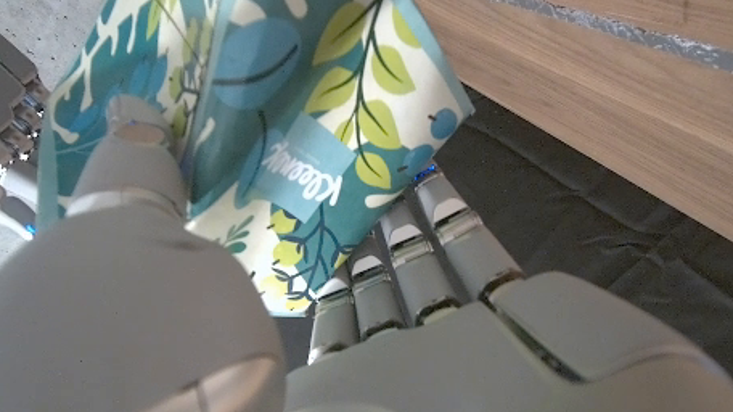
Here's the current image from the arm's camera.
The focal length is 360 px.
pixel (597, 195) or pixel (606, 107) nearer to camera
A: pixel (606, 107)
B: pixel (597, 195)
A
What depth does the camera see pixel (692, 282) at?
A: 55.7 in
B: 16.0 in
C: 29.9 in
B
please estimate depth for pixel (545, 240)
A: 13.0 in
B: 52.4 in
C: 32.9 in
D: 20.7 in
D
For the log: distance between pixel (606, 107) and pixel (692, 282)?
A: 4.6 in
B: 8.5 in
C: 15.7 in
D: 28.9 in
B
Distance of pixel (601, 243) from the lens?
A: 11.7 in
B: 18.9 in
B
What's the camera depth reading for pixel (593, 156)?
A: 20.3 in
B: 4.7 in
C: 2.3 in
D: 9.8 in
A
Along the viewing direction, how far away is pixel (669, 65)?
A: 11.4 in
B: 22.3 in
A
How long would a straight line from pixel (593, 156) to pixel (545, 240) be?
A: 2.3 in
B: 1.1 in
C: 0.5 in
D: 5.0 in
D
